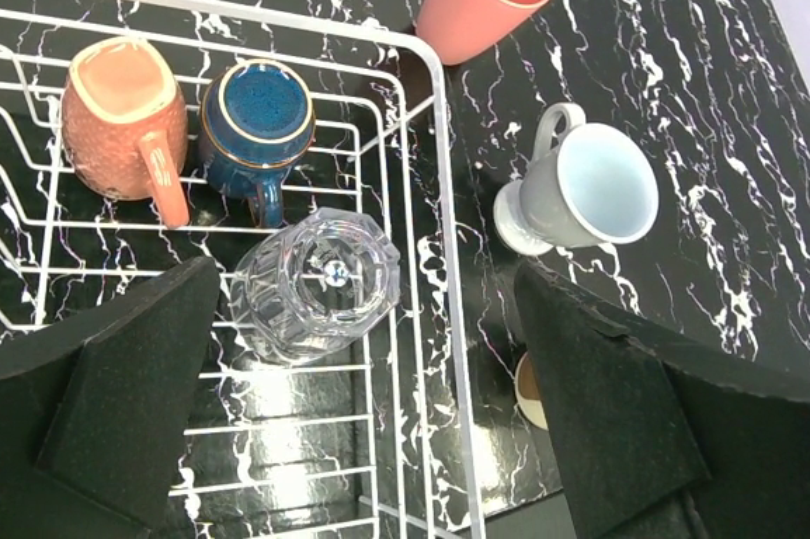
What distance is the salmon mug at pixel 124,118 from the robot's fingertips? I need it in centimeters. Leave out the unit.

16.5

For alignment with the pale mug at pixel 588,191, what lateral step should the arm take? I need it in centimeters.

right: 16.4

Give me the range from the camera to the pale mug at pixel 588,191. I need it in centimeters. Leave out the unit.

41.5

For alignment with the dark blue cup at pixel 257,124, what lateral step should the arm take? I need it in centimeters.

left: 6.0

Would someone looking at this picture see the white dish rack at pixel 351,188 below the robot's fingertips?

no

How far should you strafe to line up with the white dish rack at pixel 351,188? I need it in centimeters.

left: 1.6

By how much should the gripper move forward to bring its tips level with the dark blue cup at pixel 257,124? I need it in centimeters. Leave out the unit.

13.5

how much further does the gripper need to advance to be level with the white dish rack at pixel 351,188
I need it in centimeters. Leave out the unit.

19.5

